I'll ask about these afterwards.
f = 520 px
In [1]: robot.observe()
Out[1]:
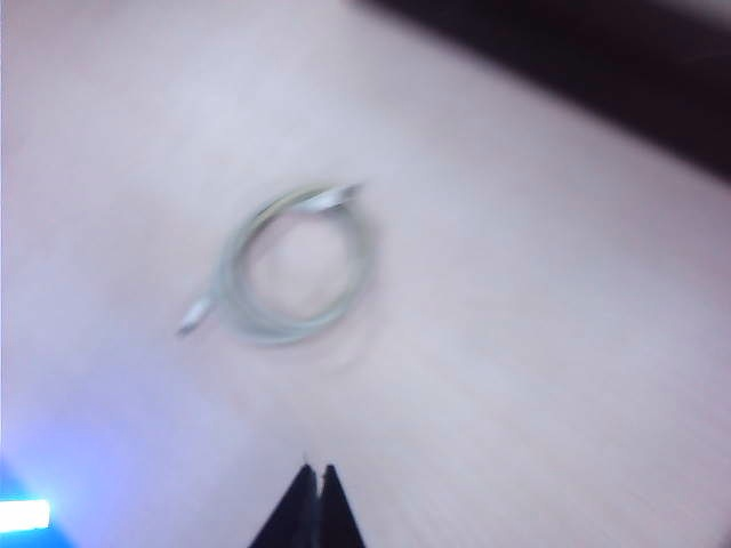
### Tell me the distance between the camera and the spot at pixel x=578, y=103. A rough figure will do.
25 centimeters.

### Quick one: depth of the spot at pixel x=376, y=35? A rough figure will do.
30 centimeters.

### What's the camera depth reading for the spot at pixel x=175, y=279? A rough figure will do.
28 centimeters.

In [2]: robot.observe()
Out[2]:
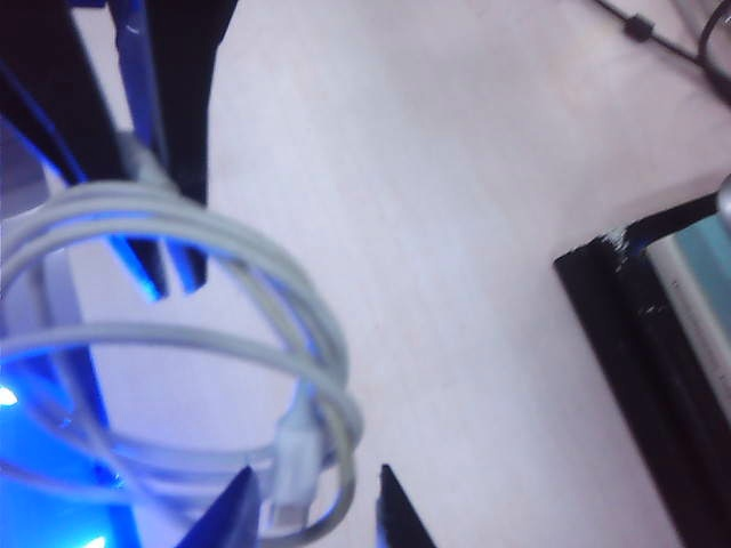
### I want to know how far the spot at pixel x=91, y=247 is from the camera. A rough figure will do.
35 centimeters.

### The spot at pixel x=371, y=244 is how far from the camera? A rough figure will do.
38 centimeters.

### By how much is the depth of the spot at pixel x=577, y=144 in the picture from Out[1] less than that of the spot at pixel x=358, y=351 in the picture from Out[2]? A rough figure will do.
10 centimeters.

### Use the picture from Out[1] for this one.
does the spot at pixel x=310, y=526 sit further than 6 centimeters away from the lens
Yes.

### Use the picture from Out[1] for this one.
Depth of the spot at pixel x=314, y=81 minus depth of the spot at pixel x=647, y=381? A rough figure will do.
8 centimeters.

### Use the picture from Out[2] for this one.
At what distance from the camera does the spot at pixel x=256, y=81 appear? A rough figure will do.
41 centimeters.

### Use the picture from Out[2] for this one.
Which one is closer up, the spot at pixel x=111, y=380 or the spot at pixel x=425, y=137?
The spot at pixel x=111, y=380.

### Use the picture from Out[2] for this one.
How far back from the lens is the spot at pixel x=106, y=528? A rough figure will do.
31 centimeters.

